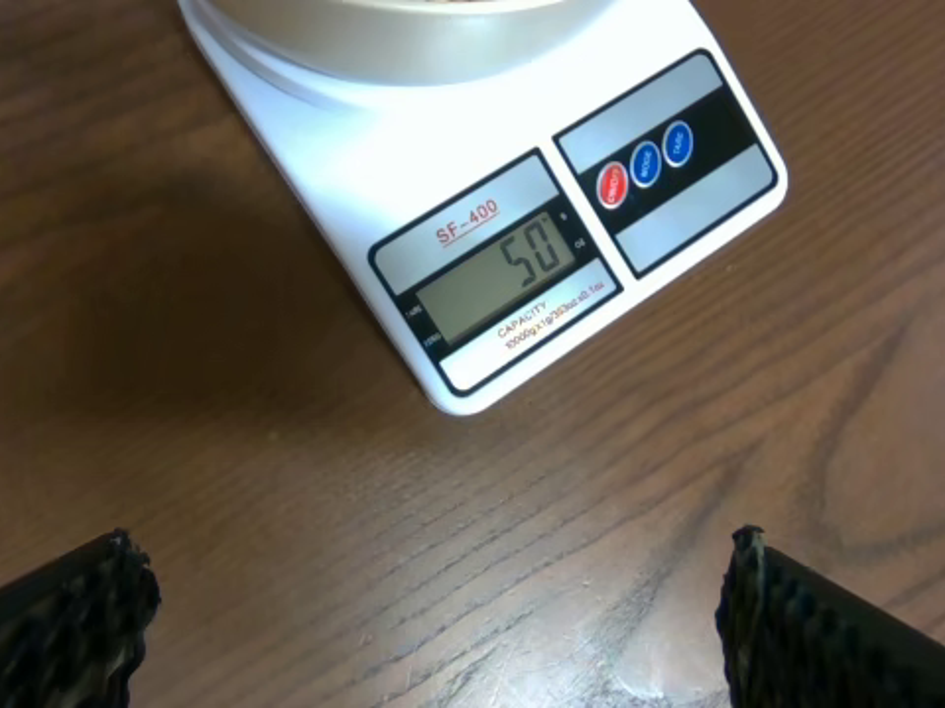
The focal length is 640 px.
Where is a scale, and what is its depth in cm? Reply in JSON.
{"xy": [522, 193], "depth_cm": 20.7}
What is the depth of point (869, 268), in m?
0.25
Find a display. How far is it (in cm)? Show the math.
Position in the image: (526, 258)
Edge pixels: (431, 319), (562, 236)
Size in pixels = √((562 - 431)² + (319 - 236)²) = 155 px
True size ≈ 5.2 cm
Depth = focal length · true size / size in pixels = 640 · 5.2 / 155 = 21.5 cm
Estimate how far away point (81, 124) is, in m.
0.21
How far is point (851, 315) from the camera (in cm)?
24.3
